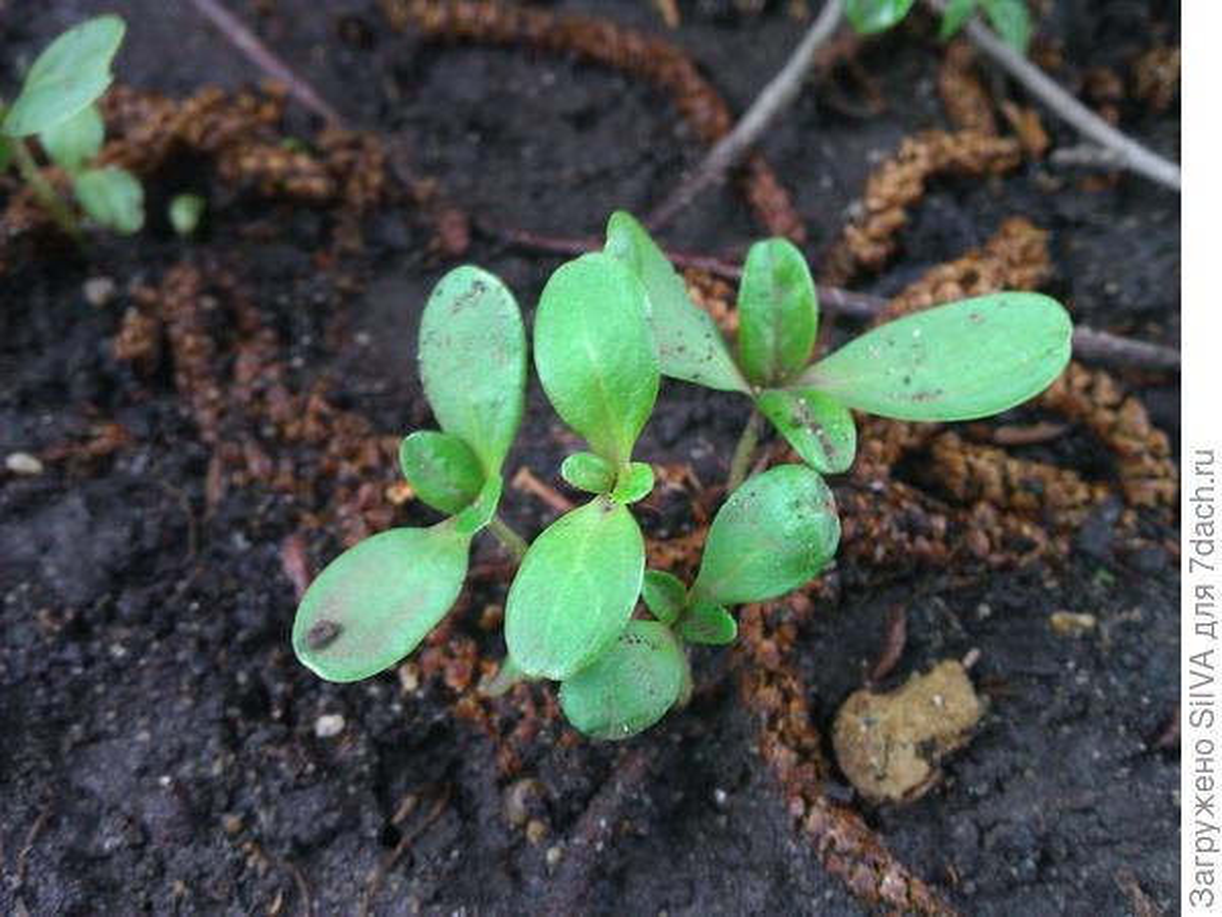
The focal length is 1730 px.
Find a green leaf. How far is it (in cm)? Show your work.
Location: (952, 359)
Endpoints: (803, 382), (1072, 333)
Apparent size = sqrt((1072 - 803)^2 + (382 - 333)^2) = 273 px
Real size ≈ 2.3 cm
Distance = focal length * real size / apparent size = 1730 * 2.3 / 273 = 14.6 cm
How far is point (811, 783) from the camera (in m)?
0.153
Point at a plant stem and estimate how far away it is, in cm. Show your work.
Location: (43, 190)
Endpoints: (9, 139), (82, 247)
Apparent size = sqrt((82 - 9)^2 + (247 - 139)^2) = 130 px
Real size ≈ 1.4 cm
Distance = focal length * real size / apparent size = 1730 * 1.4 / 130 = 18.6 cm
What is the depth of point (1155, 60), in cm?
20.1
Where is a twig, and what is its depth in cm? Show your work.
Location: (862, 306)
Endpoints: (477, 227), (1174, 361)
Apparent size = sqrt((1174 - 477)^2 + (361 - 227)^2) = 710 px
Real size ≈ 7.3 cm
Distance = focal length * real size / apparent size = 1730 * 7.3 / 710 = 17.8 cm
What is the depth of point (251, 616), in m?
0.162
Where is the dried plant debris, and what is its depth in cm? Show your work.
Location: (909, 192)
Endpoints: (821, 272), (988, 135)
Apparent size = sqrt((988 - 821)^2 + (272 - 135)^2) = 216 px
Real size ≈ 2.4 cm
Distance = focal length * real size / apparent size = 1730 * 2.4 / 216 = 19.2 cm
